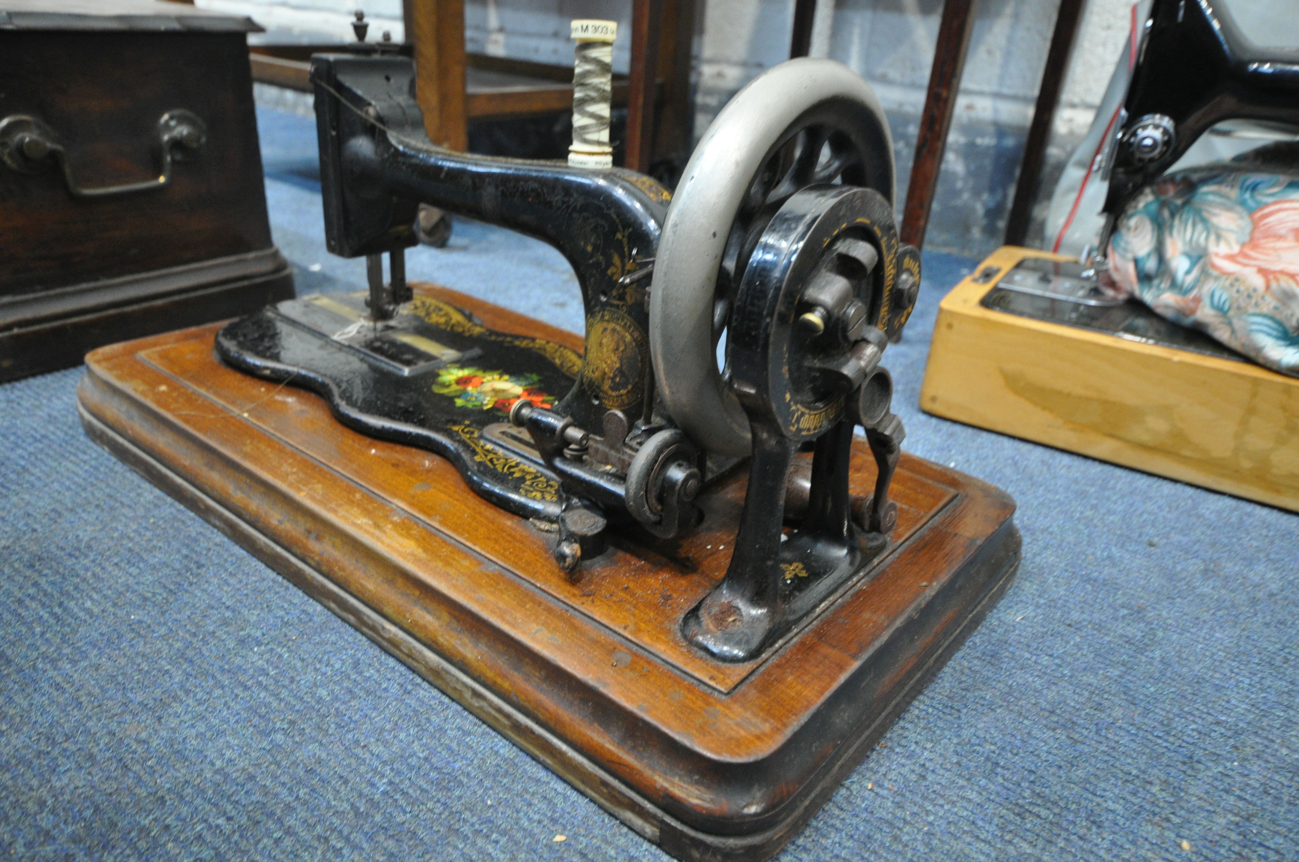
Tell me how far into the scene the black cast iron sewing machine body at (x=612, y=393) sits, measured from the camera.
(A) 70.4 centimetres (B) 49.7 centimetres
-> (B) 49.7 centimetres
Quick one: depth of point (x=405, y=643)?
(A) 27.5 centimetres (B) 49.3 centimetres
-> (B) 49.3 centimetres
How much more remote from the camera is point (x=155, y=412) than the sewing machine hand wheel at (x=739, y=212)?
(A) 8.6 centimetres (B) 15.3 centimetres (C) 48.3 centimetres (D) 27.2 centimetres
-> (B) 15.3 centimetres
How much distance separates the camera from the white thread on spool at (x=593, y=92)?
(A) 48.9 centimetres (B) 5.4 centimetres (C) 11.3 centimetres (D) 23.5 centimetres
-> (A) 48.9 centimetres
Please give distance of the sewing machine hand wheel at (x=739, y=212) from the black cast iron sewing machine body at (x=612, y=393).
(A) 22.8 centimetres (B) 15.1 centimetres (C) 10.0 centimetres (D) 6.6 centimetres
-> (C) 10.0 centimetres
